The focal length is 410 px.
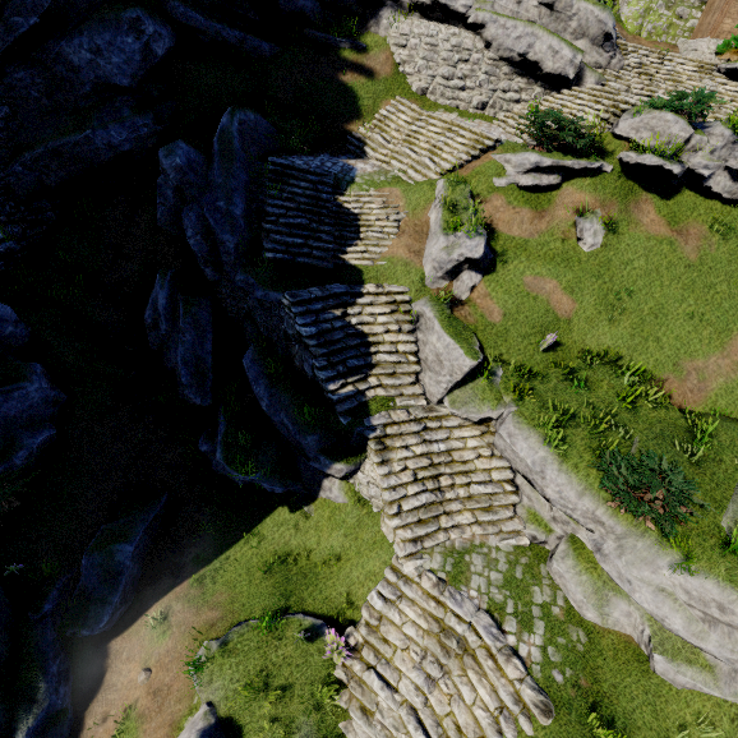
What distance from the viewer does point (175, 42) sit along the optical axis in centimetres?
1500

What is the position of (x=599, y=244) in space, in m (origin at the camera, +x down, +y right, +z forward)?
(-4.19, 7.77, 13.56)

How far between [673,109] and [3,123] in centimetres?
2099

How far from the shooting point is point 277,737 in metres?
8.42

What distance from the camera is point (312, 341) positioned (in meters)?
11.3

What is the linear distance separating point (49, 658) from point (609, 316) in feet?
58.0

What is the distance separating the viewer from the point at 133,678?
10.2 meters

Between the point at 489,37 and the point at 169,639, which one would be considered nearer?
the point at 169,639

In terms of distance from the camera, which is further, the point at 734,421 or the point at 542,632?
the point at 734,421

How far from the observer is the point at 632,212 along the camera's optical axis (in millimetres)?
13732

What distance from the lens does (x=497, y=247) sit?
539 inches

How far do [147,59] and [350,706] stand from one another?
19.0m

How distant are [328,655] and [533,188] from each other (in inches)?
596

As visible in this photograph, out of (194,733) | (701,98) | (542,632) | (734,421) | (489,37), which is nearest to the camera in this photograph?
(194,733)

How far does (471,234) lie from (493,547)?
901cm

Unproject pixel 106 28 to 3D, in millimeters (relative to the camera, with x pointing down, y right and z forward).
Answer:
(-10132, -7785, 12527)

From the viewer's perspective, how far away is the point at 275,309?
12.4m

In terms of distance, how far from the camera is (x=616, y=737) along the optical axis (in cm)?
766

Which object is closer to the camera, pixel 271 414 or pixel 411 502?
pixel 411 502

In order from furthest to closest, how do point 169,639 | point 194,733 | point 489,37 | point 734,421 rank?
point 489,37 → point 734,421 → point 169,639 → point 194,733

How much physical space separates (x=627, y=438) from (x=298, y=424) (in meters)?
8.75

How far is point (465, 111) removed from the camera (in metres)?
18.3

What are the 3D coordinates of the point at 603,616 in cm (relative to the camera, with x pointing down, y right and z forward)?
(569, 542, 920)
